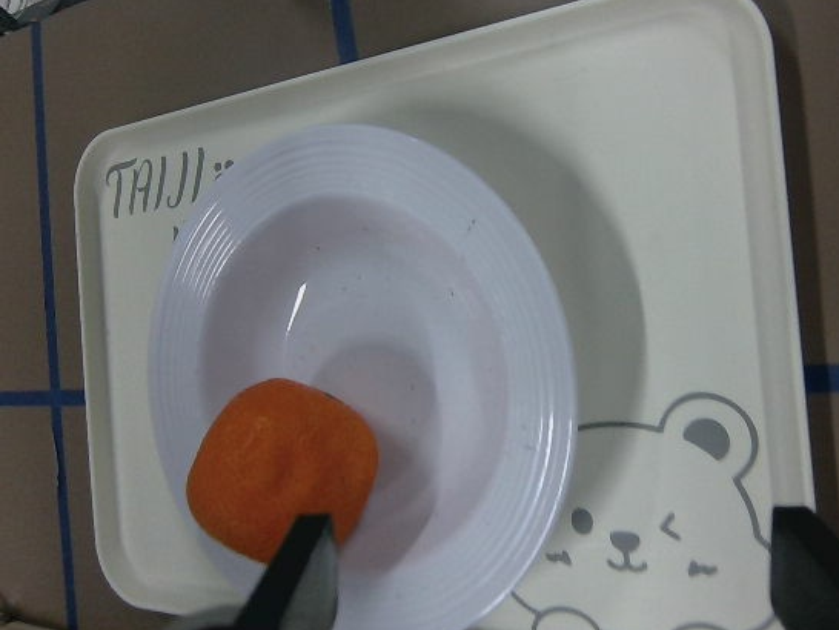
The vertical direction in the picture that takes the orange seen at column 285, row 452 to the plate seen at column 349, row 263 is up.
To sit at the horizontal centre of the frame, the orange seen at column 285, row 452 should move right.
